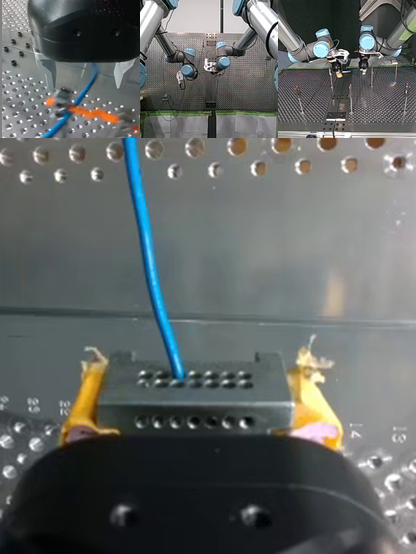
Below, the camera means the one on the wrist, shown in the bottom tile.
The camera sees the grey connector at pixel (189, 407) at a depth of 4.3 in.
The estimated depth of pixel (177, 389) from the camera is 4.5 in.
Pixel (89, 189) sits 11.2 in from the camera.
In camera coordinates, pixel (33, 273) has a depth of 12.0 in.
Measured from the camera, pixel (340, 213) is 10.1 in away.
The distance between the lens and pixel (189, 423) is 4.4 in.
